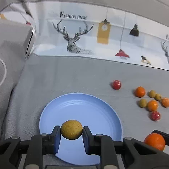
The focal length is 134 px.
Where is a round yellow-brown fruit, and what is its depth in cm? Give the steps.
Pixel: (71, 129)
Endpoints: (71, 119), (71, 140)
Size in pixels = 140 − 119 = 21 px
Real size ≈ 2.2 cm
Distance = focal length × real size / size in pixels = 134 × 2.2 / 21 = 14.0 cm
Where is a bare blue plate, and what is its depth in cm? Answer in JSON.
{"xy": [93, 109], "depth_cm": 35.7}
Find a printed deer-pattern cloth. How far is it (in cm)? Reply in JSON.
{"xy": [75, 36], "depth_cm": 59.5}
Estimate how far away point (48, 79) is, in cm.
43.0
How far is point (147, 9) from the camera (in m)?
0.510
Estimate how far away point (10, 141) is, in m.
0.088
